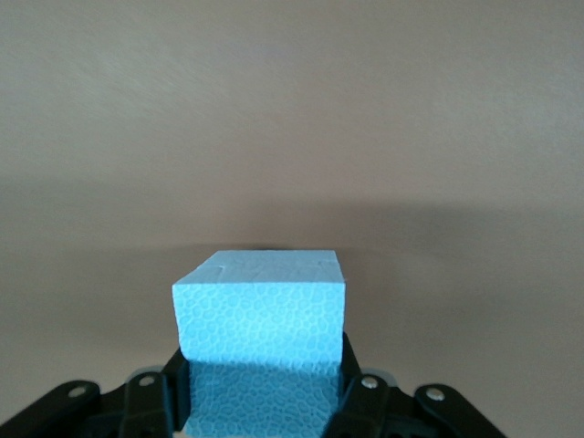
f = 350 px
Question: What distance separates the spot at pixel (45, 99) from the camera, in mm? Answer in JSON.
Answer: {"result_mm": 197}

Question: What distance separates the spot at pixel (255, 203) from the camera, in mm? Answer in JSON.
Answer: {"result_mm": 210}

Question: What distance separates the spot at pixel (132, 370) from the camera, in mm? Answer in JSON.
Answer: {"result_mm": 230}

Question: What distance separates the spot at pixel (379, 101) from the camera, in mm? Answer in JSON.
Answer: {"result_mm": 199}

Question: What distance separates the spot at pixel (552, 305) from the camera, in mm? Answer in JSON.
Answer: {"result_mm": 224}

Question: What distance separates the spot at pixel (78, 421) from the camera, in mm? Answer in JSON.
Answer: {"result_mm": 99}

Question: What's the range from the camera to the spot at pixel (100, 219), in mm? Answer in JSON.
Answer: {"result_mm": 210}

